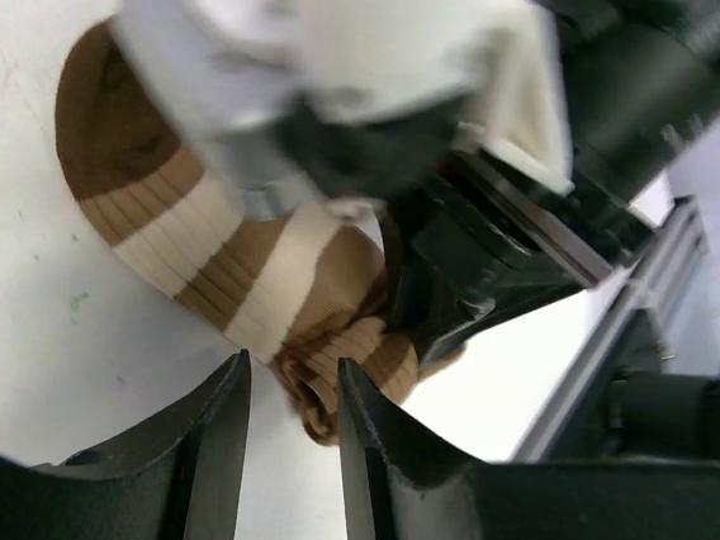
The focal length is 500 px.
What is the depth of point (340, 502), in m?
0.22
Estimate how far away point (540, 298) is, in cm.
18.4
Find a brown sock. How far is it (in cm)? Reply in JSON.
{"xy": [293, 285], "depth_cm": 20.1}
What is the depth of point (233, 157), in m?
0.07
